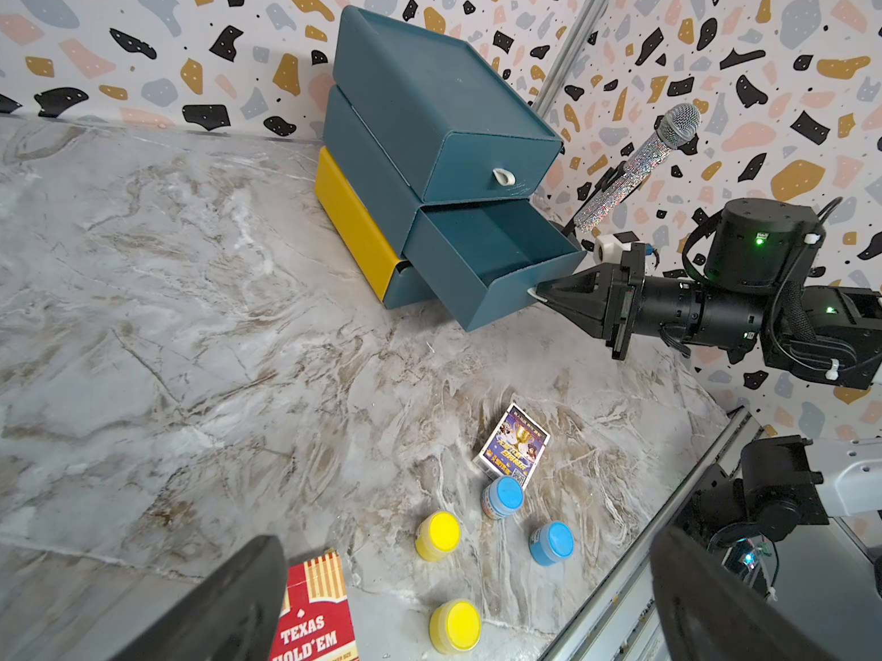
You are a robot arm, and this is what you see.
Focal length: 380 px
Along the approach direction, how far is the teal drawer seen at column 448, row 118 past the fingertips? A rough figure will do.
32 centimetres forward.

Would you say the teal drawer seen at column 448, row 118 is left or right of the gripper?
Confirmed: left.

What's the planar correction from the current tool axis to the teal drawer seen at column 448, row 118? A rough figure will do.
You'd move 2 centimetres left and 9 centimetres up.

